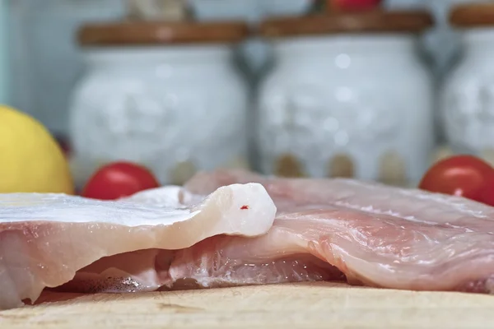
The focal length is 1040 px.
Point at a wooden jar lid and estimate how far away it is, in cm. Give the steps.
Position in the image: (348, 23)
Endpoints: (261, 28), (432, 20)
Size in the image = sqrt((432 - 261)^2 + (28 - 20)^2) = 171 px
True size ≈ 9.7 cm
Distance = focal length * true size / size in the image = 1040 * 9.7 / 171 = 59.0 cm
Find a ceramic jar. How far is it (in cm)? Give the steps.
Position in the image: (160, 98)
Endpoints: (72, 108), (246, 90)
Size in the image = sqrt((246 - 72)^2 + (108 - 90)^2) = 175 px
True size ≈ 10.3 cm
Distance = focal length * true size / size in the image = 1040 * 10.3 / 175 = 61.2 cm
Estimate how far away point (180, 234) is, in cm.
37.6
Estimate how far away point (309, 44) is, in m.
0.597
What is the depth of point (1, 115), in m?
0.458
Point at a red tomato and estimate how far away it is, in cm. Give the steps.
Position in the image: (118, 181)
Endpoints: (84, 187), (153, 175)
Size in the image = sqrt((153 - 84)^2 + (187 - 175)^2) = 70 px
True size ≈ 3.2 cm
Distance = focal length * true size / size in the image = 1040 * 3.2 / 70 = 47.5 cm
